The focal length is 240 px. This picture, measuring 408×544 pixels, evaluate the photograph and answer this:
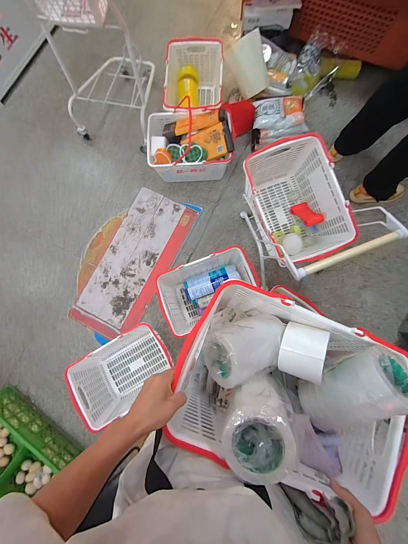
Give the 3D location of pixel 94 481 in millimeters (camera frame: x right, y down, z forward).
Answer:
(-142, 273, 307)

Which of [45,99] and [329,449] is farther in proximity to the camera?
[45,99]

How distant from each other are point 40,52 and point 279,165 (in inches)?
68.19

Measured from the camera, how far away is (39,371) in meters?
1.26

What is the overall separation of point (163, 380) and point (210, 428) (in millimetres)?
165

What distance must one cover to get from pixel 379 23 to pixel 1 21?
6.457ft

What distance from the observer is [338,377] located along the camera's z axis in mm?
480

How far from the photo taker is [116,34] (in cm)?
143.0

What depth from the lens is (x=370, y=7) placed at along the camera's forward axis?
3.658ft

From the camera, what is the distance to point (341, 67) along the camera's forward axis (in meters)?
1.32

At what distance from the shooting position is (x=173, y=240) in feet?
4.49

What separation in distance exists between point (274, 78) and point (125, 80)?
0.89m

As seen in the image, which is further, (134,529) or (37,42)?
(37,42)

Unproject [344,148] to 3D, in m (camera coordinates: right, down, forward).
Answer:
(0.761, -0.670, 1.277)

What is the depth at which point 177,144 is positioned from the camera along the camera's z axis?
46.82 inches

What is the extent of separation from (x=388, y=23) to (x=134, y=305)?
1.90 metres

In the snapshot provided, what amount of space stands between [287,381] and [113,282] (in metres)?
1.07

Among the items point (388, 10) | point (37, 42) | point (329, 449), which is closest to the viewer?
point (329, 449)

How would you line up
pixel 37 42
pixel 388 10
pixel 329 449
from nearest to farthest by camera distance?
pixel 329 449, pixel 388 10, pixel 37 42

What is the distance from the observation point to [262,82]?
1.25 metres

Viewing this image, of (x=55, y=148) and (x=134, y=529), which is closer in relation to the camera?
(x=134, y=529)

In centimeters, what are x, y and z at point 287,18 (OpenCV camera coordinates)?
(41.0, -124.5, 115.7)

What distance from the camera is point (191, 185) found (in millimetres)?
1387
